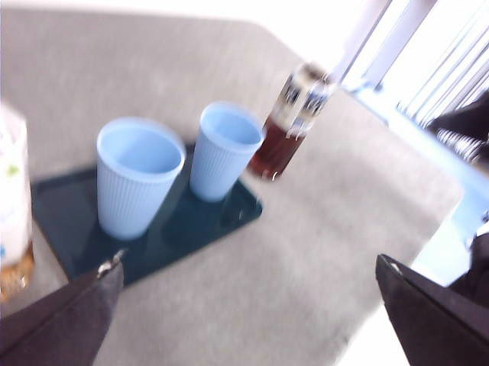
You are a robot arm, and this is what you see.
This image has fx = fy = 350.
1. The yellow tea bottle at 14,207 within 11 cm of the fingers' ends?
No.
